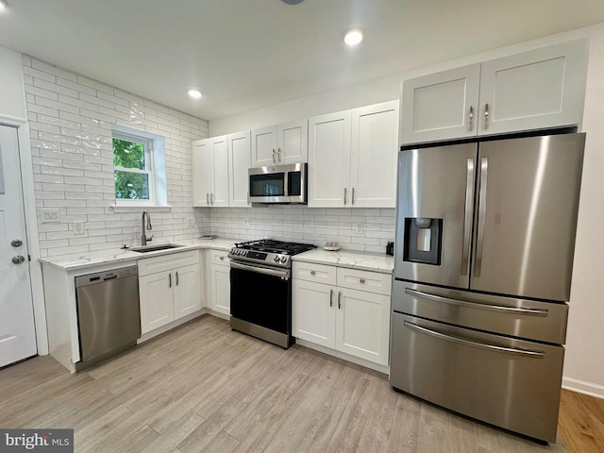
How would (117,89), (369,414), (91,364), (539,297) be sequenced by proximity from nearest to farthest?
1. (539,297)
2. (369,414)
3. (91,364)
4. (117,89)

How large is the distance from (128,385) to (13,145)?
7.51 feet

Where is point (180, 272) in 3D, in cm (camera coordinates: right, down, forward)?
(-144, 54, 294)

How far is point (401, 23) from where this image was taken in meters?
1.76

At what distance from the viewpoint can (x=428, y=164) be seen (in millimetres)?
1713

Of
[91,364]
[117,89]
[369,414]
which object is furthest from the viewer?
[117,89]

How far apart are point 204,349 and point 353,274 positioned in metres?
1.71

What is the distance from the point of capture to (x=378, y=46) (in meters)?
2.03

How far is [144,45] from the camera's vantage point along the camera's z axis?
80.1 inches

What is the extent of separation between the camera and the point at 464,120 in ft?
5.43

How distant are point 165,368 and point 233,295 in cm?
90

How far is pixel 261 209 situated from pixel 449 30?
2.62m

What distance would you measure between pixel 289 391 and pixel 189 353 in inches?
44.8

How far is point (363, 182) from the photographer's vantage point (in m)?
2.39

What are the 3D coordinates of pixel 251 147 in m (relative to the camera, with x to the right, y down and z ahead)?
(-0.62, -0.97, 3.05)

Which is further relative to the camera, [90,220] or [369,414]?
[90,220]

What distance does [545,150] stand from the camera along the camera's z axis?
55.9 inches

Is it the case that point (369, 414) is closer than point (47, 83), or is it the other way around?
point (369, 414)

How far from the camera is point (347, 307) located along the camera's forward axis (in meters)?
2.23

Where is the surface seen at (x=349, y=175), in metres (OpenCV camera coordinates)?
(0.47, -0.51, 2.46)

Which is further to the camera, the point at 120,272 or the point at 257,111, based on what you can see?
the point at 257,111

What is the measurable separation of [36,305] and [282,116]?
3242mm

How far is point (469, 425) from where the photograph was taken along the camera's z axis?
1677 millimetres
